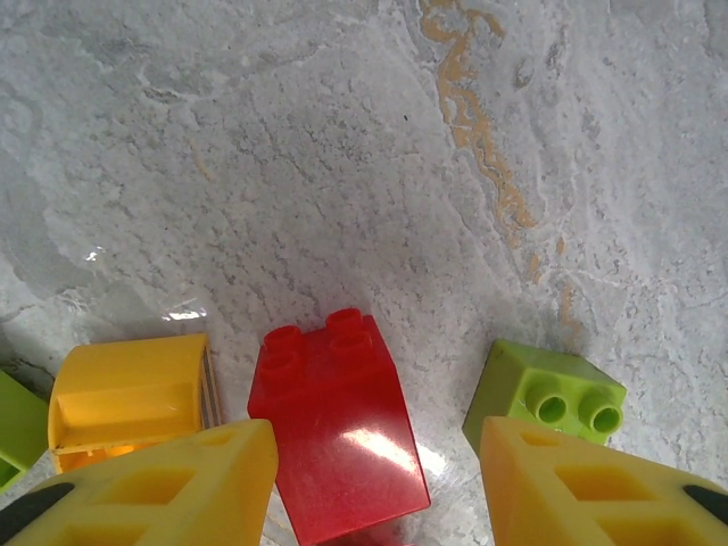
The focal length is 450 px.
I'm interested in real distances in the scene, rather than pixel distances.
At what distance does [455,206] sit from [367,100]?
3.5cm

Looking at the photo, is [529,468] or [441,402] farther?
[441,402]

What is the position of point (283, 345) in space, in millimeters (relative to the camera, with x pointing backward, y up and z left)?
(-107, -17, 21)

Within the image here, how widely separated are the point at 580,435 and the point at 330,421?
70mm

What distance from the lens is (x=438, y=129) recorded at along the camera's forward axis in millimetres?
113

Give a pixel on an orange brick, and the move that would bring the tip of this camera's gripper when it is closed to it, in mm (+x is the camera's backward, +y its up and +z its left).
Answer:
(125,398), offset (-6, 7, 56)

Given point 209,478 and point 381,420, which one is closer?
point 209,478

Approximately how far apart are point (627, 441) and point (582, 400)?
48 millimetres

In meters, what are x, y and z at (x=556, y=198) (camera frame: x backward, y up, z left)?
(-0.122, 0.021, -0.051)

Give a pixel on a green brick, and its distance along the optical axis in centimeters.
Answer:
(547, 391), 11.0 centimeters

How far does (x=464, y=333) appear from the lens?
12.8 cm

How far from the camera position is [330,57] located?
105mm

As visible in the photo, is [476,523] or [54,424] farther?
[476,523]

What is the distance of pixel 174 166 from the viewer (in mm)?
106

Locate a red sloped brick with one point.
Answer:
(336,420)

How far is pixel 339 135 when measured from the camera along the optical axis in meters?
0.110

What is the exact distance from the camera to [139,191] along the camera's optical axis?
10.6 cm

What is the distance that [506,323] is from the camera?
5.08 inches

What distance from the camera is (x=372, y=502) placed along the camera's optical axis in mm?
98

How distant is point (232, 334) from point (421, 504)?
0.063 meters
